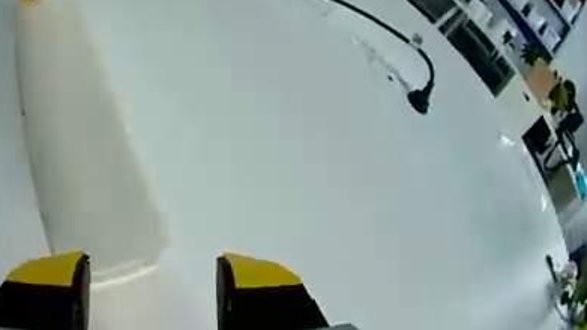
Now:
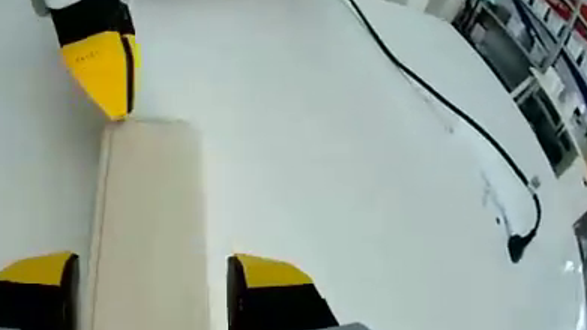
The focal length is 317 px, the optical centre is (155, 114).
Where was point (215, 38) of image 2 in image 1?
out of view
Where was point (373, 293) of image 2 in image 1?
[244, 99]
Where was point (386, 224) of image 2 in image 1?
[250, 59]
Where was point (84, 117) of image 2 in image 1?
[9, 13]
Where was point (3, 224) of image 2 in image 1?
out of view
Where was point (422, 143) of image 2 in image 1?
[290, 17]
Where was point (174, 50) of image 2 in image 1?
out of view
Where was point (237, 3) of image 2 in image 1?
out of view
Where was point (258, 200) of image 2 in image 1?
[134, 42]
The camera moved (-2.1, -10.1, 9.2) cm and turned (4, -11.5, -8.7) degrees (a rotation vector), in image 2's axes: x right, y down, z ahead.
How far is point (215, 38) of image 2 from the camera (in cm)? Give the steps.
In image 1: out of view, so can't triangulate
Estimated depth ≈ 31.0 cm
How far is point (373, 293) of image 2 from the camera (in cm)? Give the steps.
In image 1: (244, 99)
Lens distortion: too large to triangulate
Estimated depth ≈ 15.2 cm
